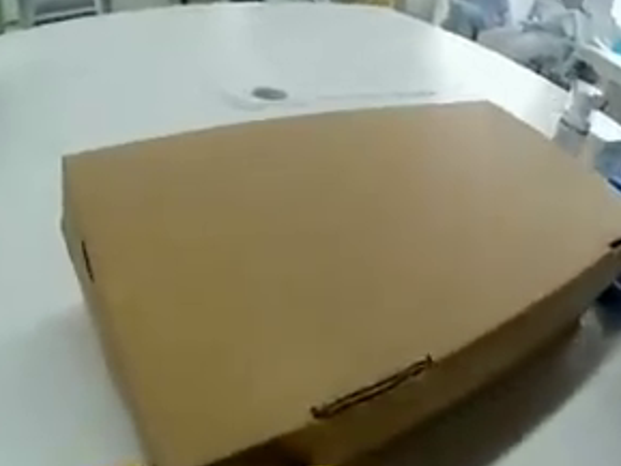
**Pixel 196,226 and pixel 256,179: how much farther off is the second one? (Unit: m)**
0.027 m

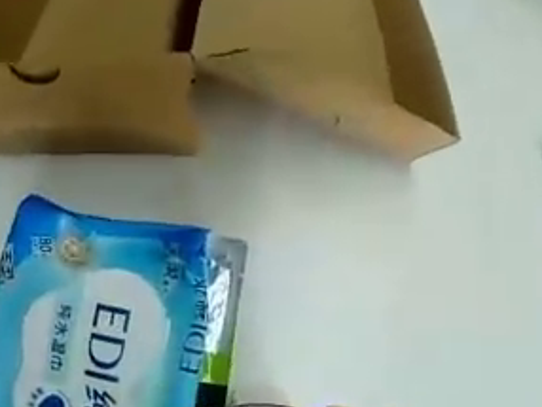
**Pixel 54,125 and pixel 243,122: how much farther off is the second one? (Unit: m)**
0.059 m

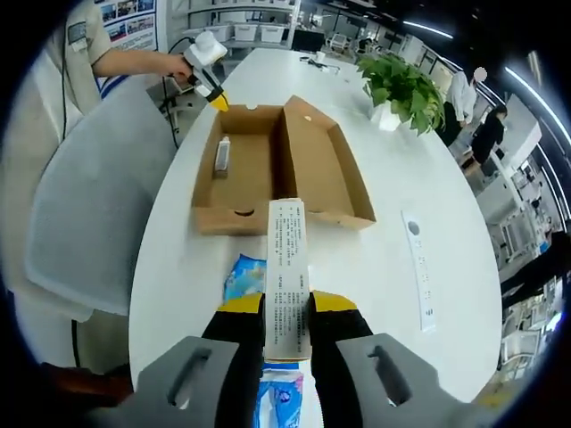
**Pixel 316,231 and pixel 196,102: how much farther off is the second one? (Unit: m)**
1.404 m

